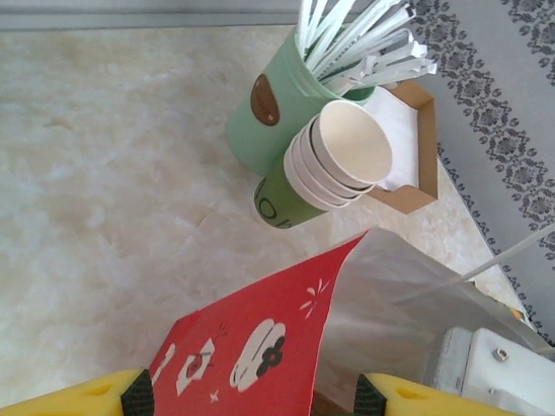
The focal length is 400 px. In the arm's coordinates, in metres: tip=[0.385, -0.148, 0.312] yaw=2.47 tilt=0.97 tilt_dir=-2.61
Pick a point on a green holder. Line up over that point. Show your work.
Green holder: pixel (273, 111)
Spot straight below the gripper: (86, 413)
Error right in the picture ≈ 0.123 m
Error up in the picture ≈ 0.295 m
Picture right, in the arm's axes = (cos(yaw), sin(yaw)) = (cos(2.47), sin(2.47)) = (-0.783, 0.622)
Picture up, in the arm's axes = (-sin(yaw), cos(yaw)) = (-0.622, -0.783)
Move = error right × picture right + error up × picture up = 0.123 × (-0.783, 0.622) + 0.295 × (-0.622, -0.783) = (-0.280, -0.154) m
Target = tip + move = (0.385, -0.148) + (-0.280, -0.154) = (0.105, -0.302) m
Distance to move = √((-0.280)² + (-0.154)²) = 0.320 m
Lined up before moving (within 0.02 m)? 0.320 ≥ 0.02, so no
